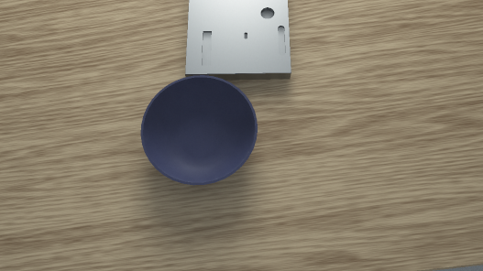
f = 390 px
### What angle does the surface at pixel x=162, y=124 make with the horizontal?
40 degrees.

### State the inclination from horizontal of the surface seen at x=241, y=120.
44 degrees.

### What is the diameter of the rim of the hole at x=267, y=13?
0.8 inches.

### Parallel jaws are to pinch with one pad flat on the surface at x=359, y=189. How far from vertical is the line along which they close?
0 degrees.

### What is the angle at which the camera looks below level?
71 degrees.

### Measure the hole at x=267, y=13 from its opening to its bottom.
0.3 inches.

